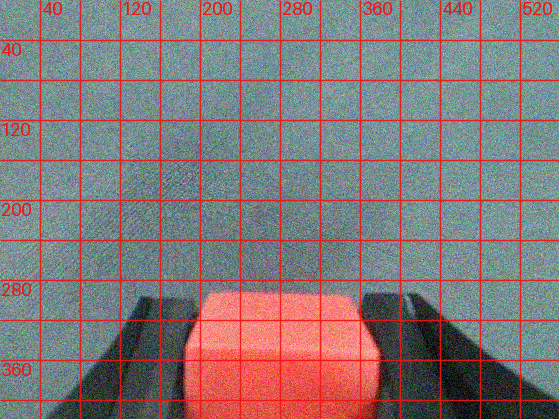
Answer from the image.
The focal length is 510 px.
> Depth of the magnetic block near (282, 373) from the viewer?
9.0cm.
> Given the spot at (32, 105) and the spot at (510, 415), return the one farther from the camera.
It's the spot at (32, 105).
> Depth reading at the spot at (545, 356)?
Close to 23.6cm.
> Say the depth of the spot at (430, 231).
About 25.0cm from the camera.
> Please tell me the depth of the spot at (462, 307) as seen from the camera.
Its depth is about 24.0cm.
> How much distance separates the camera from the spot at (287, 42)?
The camera is 27.8cm from the spot at (287, 42).
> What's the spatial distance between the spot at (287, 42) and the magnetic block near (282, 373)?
About 22.2cm.
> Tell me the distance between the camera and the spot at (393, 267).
It's about 24.4cm away.
